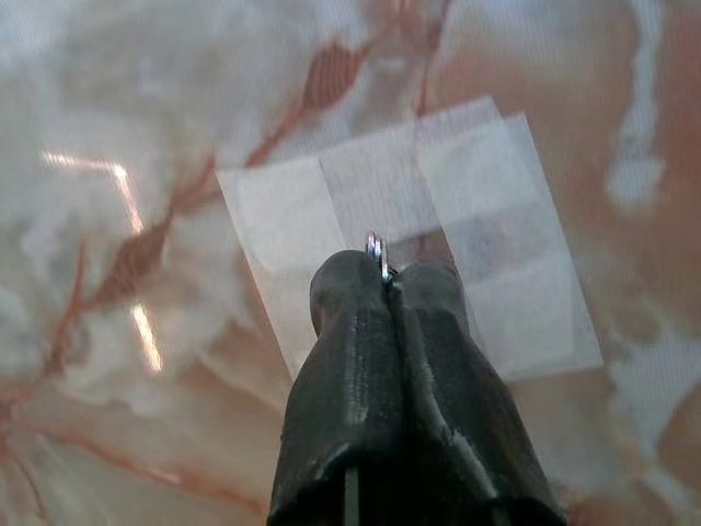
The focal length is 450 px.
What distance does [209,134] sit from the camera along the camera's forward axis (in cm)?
14.5

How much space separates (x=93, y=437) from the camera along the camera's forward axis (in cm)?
17.7

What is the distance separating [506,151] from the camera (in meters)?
0.137

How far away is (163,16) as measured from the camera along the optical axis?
139mm

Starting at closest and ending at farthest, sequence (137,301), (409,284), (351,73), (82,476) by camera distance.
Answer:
(409,284)
(351,73)
(137,301)
(82,476)

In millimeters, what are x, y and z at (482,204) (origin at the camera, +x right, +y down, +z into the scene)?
(40, -19, 141)

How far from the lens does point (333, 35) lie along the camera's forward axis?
135mm

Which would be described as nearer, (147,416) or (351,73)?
(351,73)

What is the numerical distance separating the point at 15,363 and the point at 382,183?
0.528 ft

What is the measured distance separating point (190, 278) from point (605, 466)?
16.3 centimetres

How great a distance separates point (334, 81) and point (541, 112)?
0.064m

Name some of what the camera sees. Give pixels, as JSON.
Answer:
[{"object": "thin shiny metal ring", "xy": [375, 247]}]

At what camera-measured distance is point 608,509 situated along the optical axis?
0.161 meters

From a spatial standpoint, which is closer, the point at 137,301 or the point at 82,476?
the point at 137,301

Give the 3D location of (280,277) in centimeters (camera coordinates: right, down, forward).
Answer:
(-2.6, 0.4, 15.3)

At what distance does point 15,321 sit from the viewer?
16.9 centimetres

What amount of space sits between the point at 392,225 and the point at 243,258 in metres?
0.053

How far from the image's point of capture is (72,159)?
5.99 inches
